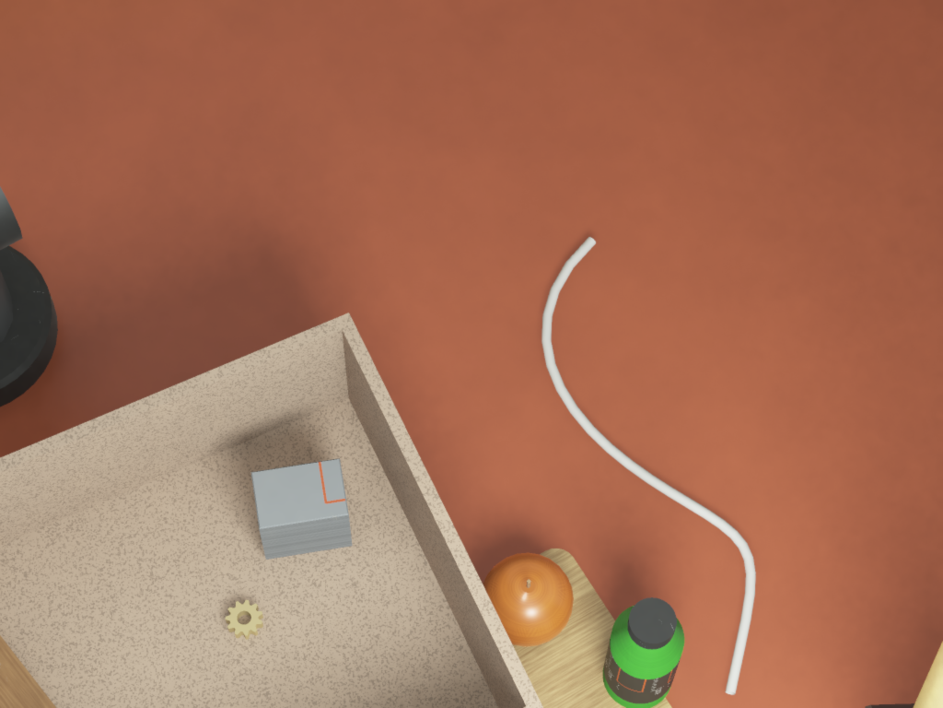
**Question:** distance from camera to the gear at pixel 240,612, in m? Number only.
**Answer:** 1.54

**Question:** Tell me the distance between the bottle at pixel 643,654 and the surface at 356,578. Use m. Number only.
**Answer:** 0.23

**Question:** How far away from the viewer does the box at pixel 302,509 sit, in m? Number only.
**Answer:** 1.51

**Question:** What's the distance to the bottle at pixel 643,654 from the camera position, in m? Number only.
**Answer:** 1.44

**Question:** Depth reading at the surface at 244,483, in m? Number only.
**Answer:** 1.59

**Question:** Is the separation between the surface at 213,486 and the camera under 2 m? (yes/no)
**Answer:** Yes

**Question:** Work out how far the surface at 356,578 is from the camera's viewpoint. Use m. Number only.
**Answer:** 1.56

